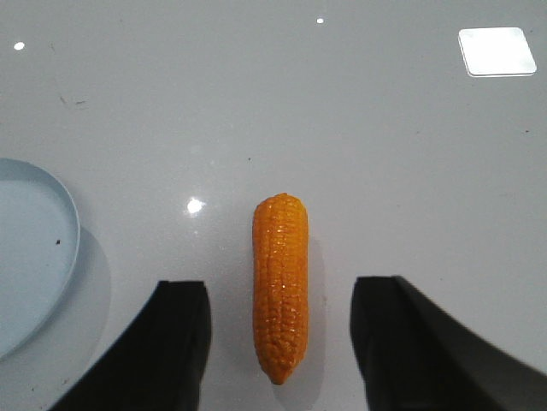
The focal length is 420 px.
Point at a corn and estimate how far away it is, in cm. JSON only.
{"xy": [279, 223], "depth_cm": 31.5}
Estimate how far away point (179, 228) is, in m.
0.368
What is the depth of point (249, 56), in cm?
47.5
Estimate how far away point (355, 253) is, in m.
0.346
